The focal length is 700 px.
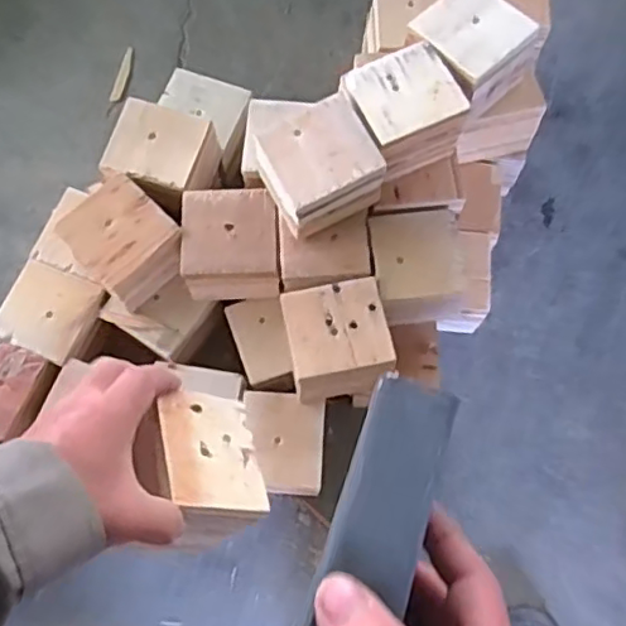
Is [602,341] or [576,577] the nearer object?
[576,577]

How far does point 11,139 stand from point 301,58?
1.303 ft

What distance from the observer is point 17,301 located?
749 millimetres

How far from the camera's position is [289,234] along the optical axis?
2.269 ft

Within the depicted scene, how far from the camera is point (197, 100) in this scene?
2.735 feet

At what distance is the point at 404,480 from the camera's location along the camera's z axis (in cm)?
29.3

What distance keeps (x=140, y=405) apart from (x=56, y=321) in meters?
0.34

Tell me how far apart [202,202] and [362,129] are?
0.17 metres

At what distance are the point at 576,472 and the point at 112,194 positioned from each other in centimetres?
56.6

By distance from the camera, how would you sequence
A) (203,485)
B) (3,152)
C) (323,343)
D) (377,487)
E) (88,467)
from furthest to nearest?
(3,152)
(323,343)
(203,485)
(88,467)
(377,487)

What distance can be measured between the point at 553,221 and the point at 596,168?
97mm

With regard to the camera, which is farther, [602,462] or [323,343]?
[602,462]

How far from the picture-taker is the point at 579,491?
0.75 meters

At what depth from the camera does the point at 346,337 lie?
644mm

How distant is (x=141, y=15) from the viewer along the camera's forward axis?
0.99 meters

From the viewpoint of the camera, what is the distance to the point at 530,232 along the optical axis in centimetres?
84.6

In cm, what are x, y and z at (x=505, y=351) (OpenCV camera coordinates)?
(22.1, 4.4, 80.7)

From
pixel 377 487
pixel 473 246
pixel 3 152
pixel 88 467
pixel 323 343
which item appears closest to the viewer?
pixel 377 487

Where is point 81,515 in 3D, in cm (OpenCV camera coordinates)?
(-13.1, 11.4, 39.4)

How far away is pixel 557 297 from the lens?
811 mm

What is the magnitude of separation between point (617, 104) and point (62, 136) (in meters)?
0.72

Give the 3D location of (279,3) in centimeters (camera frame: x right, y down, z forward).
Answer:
(-4.7, -43.6, 99.5)

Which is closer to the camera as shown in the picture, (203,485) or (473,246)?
(203,485)
